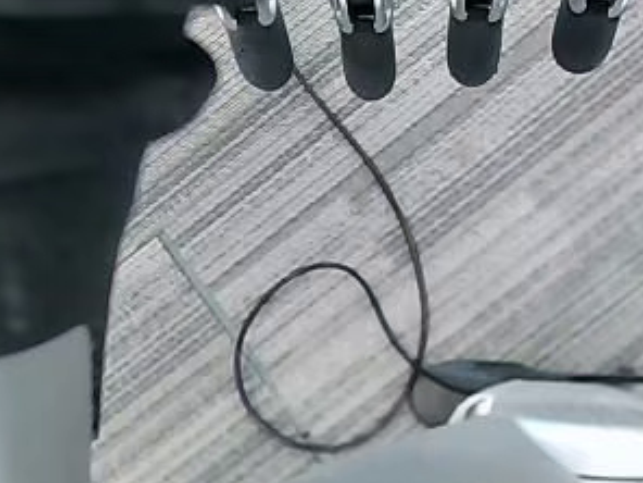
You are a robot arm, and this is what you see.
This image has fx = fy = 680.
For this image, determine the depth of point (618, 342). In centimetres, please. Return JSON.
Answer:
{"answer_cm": 55.9}
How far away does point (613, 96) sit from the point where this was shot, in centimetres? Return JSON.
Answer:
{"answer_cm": 57.8}
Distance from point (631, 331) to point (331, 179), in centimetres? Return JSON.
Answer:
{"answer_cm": 28.7}
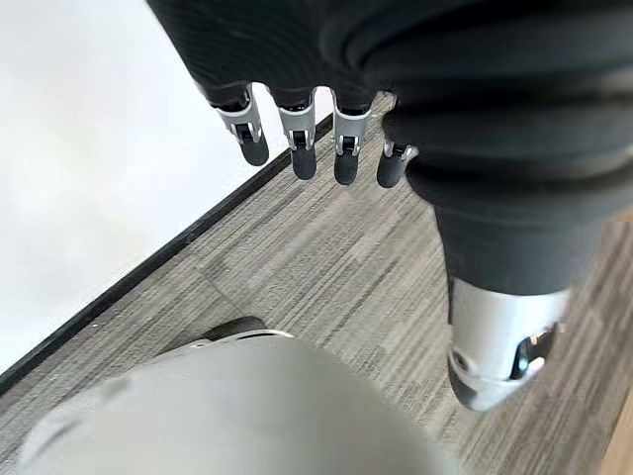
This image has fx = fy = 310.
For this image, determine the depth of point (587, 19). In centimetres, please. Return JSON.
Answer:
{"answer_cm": 4.1}
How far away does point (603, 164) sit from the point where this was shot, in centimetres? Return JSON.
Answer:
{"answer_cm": 5.3}
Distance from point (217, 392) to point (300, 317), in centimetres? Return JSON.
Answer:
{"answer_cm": 46.5}
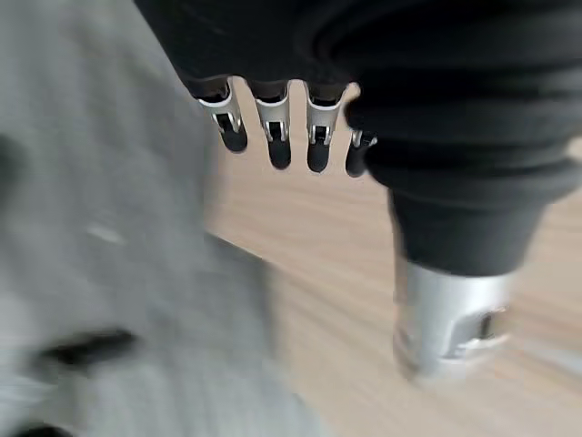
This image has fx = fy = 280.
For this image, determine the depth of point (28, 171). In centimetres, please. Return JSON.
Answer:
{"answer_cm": 48.7}
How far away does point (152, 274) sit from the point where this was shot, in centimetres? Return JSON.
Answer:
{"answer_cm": 63.1}
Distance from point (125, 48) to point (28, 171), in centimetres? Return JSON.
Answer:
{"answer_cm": 28.3}
